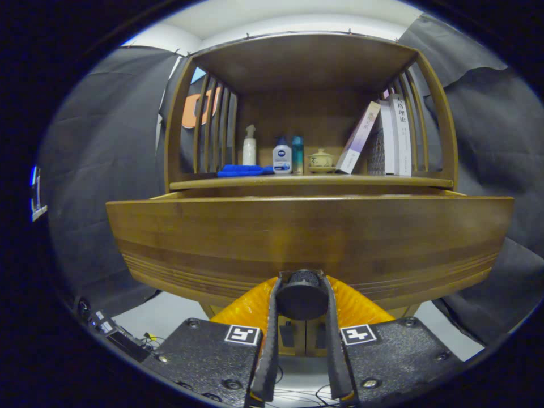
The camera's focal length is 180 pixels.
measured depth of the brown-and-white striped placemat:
not in this picture
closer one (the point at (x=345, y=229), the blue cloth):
the point at (x=345, y=229)
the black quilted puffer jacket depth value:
not in the image
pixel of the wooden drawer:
(x=308, y=240)
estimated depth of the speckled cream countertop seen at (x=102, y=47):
not in this picture
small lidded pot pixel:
(x=321, y=161)
